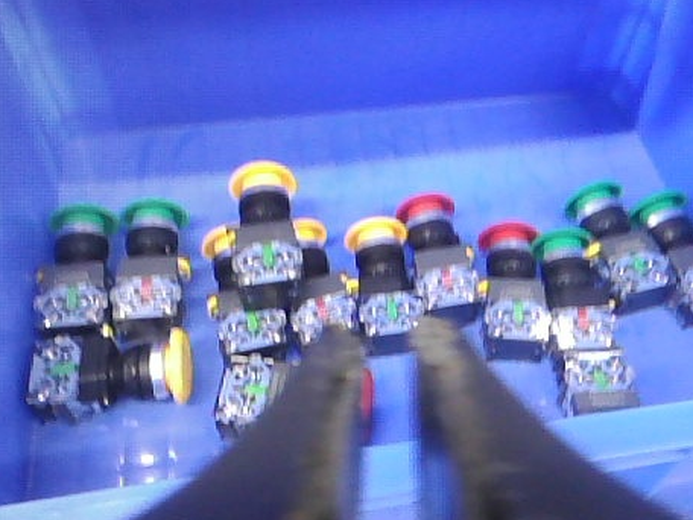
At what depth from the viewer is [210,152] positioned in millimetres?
511

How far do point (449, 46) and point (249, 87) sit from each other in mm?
137

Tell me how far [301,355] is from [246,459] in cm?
33.7

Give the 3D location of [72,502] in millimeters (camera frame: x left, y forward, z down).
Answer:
(79, 228, 69)

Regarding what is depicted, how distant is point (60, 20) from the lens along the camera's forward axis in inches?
17.13

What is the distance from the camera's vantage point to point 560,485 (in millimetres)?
73

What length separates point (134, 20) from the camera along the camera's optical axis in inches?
17.41

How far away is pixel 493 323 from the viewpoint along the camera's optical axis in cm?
41.2

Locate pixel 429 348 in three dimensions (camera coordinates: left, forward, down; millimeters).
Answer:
(-12, 111, 13)

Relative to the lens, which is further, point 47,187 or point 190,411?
point 47,187

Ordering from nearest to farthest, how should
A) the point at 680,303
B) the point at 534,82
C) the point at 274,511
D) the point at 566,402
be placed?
the point at 274,511 → the point at 566,402 → the point at 680,303 → the point at 534,82

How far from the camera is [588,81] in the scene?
53.7 cm

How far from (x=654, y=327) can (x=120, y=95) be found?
36.4 centimetres

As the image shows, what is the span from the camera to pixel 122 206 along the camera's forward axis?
0.484m

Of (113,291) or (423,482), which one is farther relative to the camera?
(113,291)

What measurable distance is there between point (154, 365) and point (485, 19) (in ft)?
0.968

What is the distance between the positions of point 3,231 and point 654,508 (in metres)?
0.378

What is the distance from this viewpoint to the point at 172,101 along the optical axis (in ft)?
1.639

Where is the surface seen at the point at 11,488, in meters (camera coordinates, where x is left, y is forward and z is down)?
(0.155, 0.366, 0.105)

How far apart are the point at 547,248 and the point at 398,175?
0.118m

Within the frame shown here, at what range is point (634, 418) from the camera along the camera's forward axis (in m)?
0.242

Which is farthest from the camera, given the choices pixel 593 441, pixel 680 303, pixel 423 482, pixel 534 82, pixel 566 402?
pixel 534 82

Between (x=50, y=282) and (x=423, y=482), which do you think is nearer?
(x=423, y=482)
